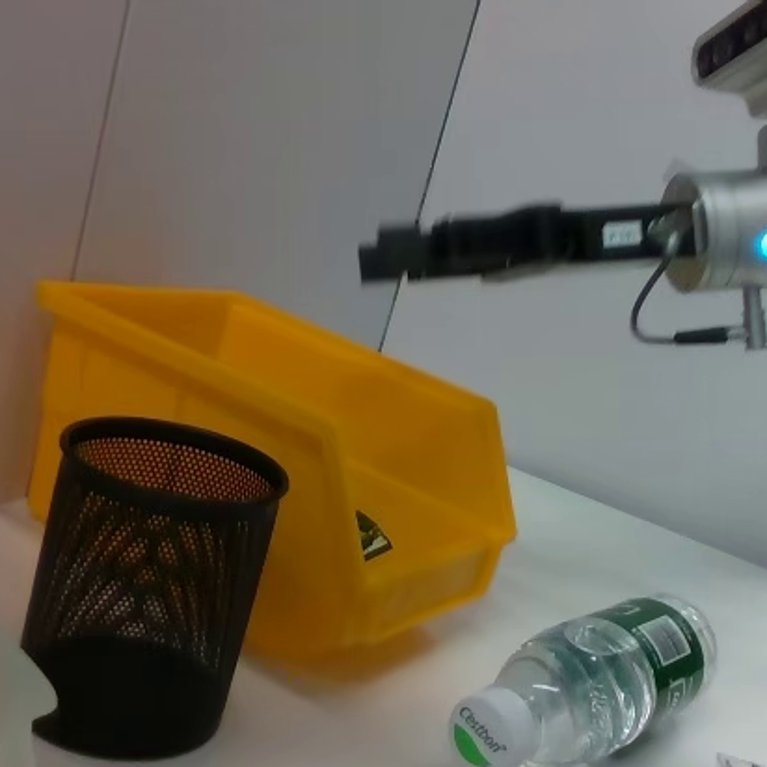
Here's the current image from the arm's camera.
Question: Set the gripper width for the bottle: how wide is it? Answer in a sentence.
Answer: The span of the bottle from edge to edge is 58 mm.

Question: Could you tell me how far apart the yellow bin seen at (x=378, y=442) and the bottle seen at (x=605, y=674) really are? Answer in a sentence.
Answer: The 3D distance between the yellow bin seen at (x=378, y=442) and the bottle seen at (x=605, y=674) comes to 195 mm.

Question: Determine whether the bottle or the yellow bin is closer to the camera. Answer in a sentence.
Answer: Between the bottle and the yellow bin, the one closer to the camera is the bottle.

